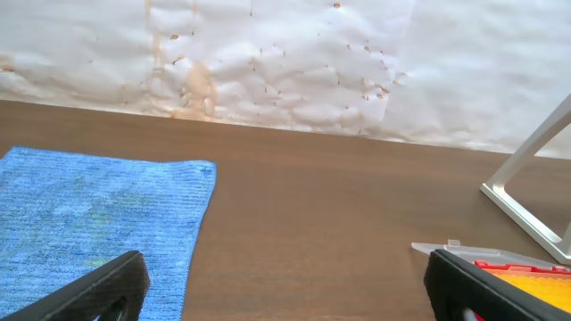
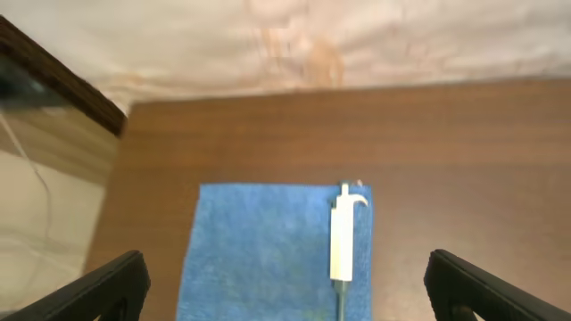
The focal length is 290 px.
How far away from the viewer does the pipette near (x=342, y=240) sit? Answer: About 42.1 centimetres from the camera.
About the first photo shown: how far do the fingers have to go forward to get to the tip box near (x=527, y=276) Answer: 12.7 centimetres ahead.
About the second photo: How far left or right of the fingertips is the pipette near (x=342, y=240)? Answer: 7.4 centimetres to the right, more or less.
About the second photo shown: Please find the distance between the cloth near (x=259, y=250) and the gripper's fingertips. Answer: I estimate 37.5 centimetres.
